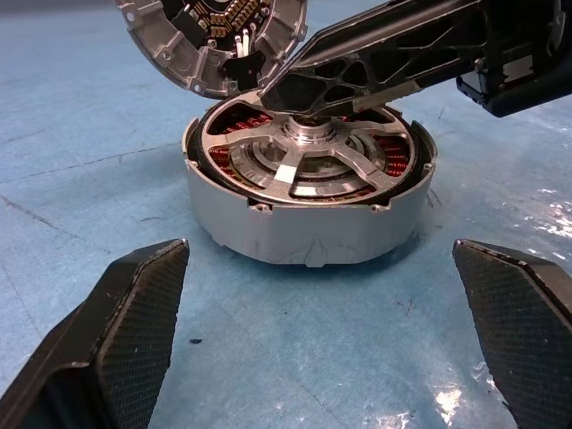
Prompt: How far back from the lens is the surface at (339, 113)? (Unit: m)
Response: Roughly 0.137 m.

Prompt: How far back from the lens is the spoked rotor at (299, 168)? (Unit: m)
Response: Roughly 0.139 m.

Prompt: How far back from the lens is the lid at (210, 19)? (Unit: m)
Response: Roughly 0.160 m.

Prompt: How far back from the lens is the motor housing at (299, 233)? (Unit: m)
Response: Roughly 0.123 m.

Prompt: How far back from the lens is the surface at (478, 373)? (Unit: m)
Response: Roughly 0.114 m.

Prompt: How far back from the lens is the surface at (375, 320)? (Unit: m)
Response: Roughly 0.127 m.

